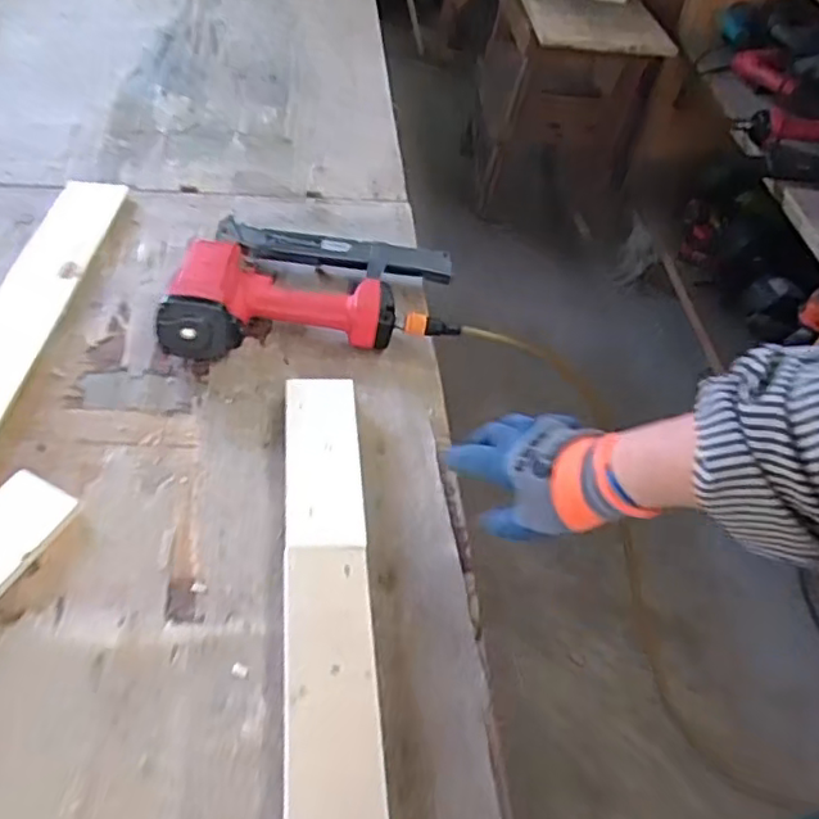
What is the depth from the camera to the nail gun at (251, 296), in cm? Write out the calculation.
Edges: (162, 300), (450, 279)
Real span parallel to the image plane ≈ 34.2 cm
Span in the image = √((450 − 162)² + (300 − 279)²) = 289 px
Focal length ≈ 740 px
Distance from the camera = focal length × real span / span in the image = 740 × 34.2 / 289 = 87.6 cm
